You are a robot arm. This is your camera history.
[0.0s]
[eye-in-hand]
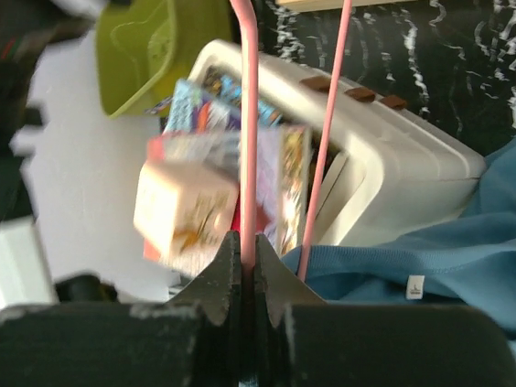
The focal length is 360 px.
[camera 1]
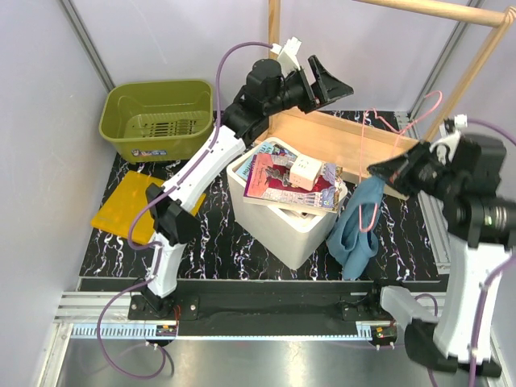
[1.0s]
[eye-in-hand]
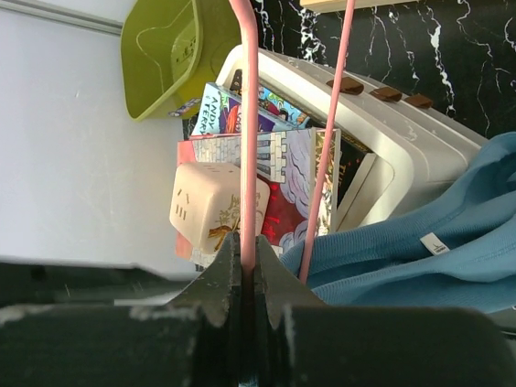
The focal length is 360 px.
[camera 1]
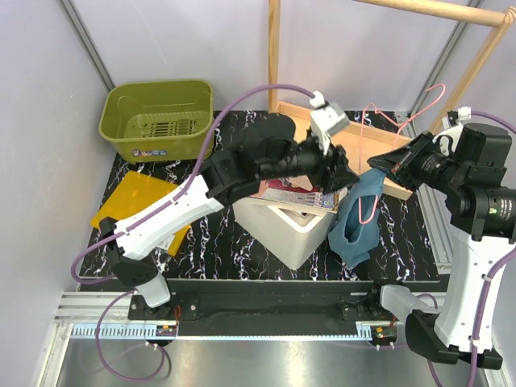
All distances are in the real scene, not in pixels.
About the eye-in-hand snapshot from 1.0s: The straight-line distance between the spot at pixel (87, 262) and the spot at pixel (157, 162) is 32 cm.
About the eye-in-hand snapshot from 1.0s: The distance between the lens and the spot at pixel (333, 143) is 25 cm.
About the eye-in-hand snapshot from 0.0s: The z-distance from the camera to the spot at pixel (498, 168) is 40 cm.
